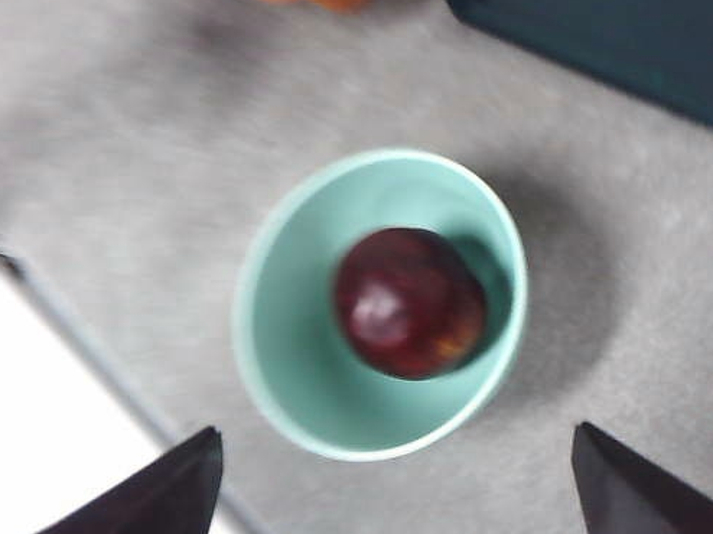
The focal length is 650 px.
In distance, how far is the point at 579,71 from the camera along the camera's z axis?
290mm

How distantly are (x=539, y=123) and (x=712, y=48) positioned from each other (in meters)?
0.074

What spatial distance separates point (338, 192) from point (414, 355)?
8.9 cm

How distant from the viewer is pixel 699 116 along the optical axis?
257 millimetres

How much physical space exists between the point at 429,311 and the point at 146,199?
23.6 cm

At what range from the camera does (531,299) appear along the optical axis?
274 millimetres

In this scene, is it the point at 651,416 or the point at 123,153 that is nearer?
the point at 651,416

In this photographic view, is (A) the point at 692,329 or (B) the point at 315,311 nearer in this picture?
(A) the point at 692,329

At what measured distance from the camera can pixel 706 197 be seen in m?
0.252

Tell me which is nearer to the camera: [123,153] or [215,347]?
[215,347]

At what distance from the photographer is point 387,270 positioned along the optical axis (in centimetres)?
23.4

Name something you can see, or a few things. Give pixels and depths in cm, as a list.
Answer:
- plum (410, 303): 22.9 cm
- bowl (283, 365): 27.0 cm

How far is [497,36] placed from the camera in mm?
316

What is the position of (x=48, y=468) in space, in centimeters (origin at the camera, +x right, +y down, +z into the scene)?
(-17.4, 11.4, 37.8)

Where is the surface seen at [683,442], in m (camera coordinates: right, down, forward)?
(0.120, 0.064, 0.231)

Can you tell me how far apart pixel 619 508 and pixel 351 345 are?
0.155 m

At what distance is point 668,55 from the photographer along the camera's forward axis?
0.272 meters

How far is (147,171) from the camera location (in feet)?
1.341
